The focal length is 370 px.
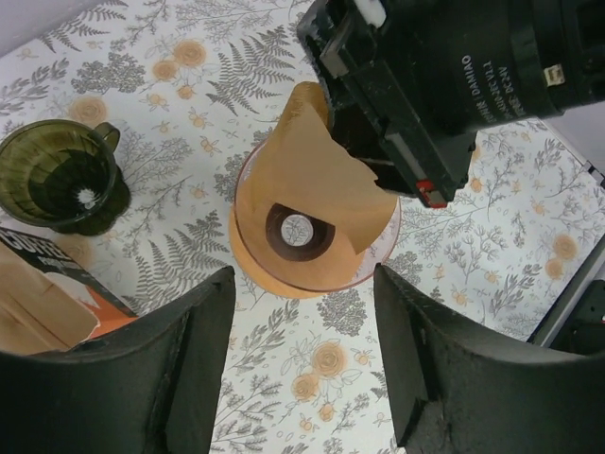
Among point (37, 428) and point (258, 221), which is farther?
point (258, 221)

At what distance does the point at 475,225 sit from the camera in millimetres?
517

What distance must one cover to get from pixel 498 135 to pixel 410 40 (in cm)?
50.3

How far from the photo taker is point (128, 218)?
425 millimetres

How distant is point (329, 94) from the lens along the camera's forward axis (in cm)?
16.1

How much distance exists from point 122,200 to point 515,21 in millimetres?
412

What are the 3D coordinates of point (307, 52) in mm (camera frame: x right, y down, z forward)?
(0, -68, 144)

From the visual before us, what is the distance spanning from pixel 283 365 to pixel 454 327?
37.0 centimetres

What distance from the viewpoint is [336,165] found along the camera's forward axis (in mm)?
215

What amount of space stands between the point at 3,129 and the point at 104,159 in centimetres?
15.9

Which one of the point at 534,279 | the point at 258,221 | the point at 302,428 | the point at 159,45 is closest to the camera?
the point at 258,221

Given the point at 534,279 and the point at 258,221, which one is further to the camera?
the point at 534,279

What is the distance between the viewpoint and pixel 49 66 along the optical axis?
0.443 metres

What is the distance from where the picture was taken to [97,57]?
458 millimetres

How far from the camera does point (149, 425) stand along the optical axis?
0.234 ft

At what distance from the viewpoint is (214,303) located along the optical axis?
0.388ft

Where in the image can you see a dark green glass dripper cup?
(59, 178)

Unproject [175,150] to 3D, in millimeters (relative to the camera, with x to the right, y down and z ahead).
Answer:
(-163, -95, 453)
